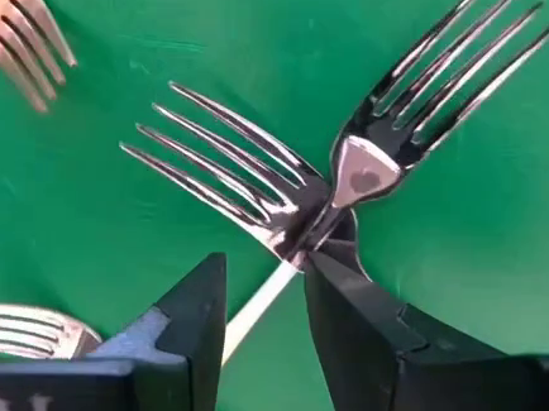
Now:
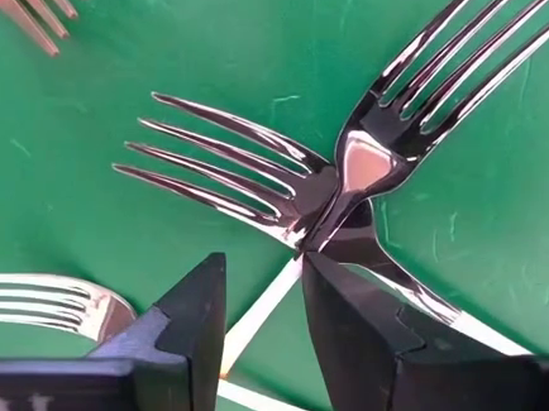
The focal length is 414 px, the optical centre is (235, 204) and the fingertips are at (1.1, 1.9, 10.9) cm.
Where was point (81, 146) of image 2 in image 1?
[67, 184]
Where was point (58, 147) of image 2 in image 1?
[45, 186]
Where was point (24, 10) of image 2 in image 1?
[19, 70]
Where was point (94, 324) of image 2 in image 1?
[66, 353]
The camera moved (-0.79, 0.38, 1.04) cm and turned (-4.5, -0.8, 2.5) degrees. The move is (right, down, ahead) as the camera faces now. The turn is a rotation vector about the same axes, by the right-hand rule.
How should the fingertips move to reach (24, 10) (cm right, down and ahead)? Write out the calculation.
Same point in image 1: (19, 70)
Lens distortion: small
Without the rotation = (19, 70) rotated by (4.5, 0.8, -2.5) degrees = (14, 44)
Parallax in y = 44 - 10 = 34 px
Pixels from centre = 44 - 204 = -160 px
Depth = (focal length * move down - pixels from centre * move ahead) / parallax = (414 * 0.38 - (-160) * 1.04) / 34 = (157.32 - (-166.4)) / 34 = 323.72 / 34 = 9.5 cm
Right of the camera = (x - centre x) * depth / focal length = (24 - 235) * 9.5 / 414 = -4.8 cm
Down from the camera = (y - centre y) * depth / focal length = (10 - 204) * 9.5 / 414 = -4.5 cm
Offset = (right, down, depth) - fingertips = (-4.8, -4.5, 9.5) - (1.1, 1.9, 10.9) = (-5.9, -6.4, -1.4) cm
Between the fingers? no
